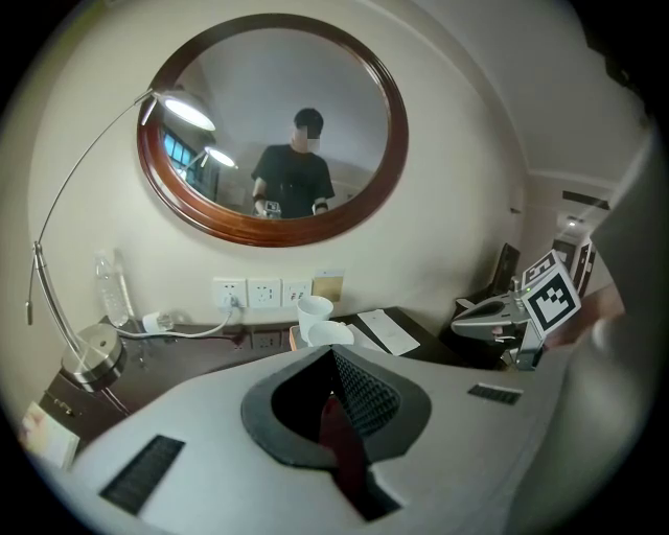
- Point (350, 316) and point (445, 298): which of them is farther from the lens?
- point (445, 298)
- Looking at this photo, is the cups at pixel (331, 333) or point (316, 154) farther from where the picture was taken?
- point (316, 154)
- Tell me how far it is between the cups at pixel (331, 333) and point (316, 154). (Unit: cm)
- about 43.4 cm
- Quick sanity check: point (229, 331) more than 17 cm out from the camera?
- yes
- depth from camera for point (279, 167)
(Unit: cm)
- about 34.1 cm
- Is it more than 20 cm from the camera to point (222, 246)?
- yes
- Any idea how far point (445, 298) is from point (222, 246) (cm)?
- about 116.5 cm
